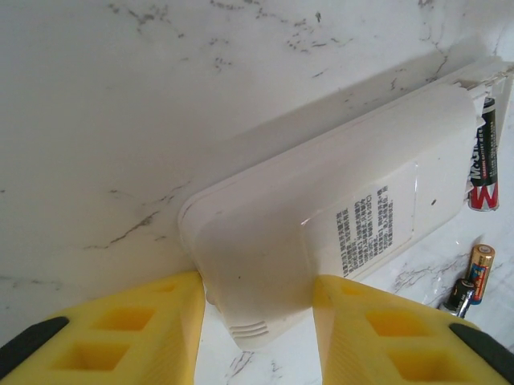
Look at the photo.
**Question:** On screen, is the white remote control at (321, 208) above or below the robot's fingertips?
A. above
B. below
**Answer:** A

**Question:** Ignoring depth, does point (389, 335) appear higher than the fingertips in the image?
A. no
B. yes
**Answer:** A

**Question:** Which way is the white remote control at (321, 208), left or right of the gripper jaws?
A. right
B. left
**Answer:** A

